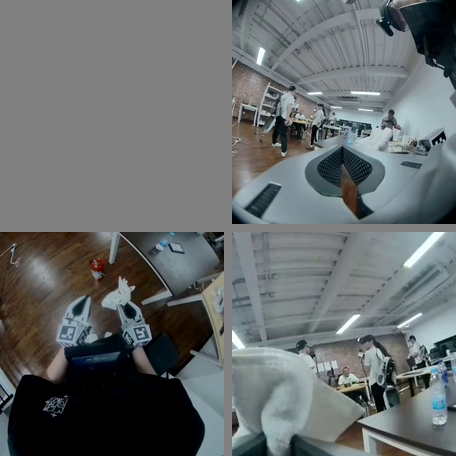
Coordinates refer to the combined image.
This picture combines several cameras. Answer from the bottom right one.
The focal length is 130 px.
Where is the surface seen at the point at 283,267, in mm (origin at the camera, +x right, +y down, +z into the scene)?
(-882, -1324, 1981)

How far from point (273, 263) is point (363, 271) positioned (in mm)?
1853

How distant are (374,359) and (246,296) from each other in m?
2.544

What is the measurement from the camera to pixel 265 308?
8.979ft

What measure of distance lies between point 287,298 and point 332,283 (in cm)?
102.4

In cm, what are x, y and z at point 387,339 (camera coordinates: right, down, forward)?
(181.9, -19.8, 599.6)

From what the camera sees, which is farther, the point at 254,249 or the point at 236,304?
the point at 236,304

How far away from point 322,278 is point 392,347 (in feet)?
14.046

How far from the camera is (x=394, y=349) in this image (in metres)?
5.982

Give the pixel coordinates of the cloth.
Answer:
[273, 405]

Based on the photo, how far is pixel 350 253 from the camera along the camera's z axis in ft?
6.778

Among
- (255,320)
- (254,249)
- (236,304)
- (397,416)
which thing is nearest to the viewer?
(397,416)

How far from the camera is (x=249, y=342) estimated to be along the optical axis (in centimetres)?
340.1

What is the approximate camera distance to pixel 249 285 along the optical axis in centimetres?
158.7

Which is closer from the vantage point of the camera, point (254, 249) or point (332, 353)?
point (254, 249)

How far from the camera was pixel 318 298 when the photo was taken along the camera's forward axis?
3282 millimetres

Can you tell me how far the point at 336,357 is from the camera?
16.124 ft

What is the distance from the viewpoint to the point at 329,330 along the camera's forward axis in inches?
193.31
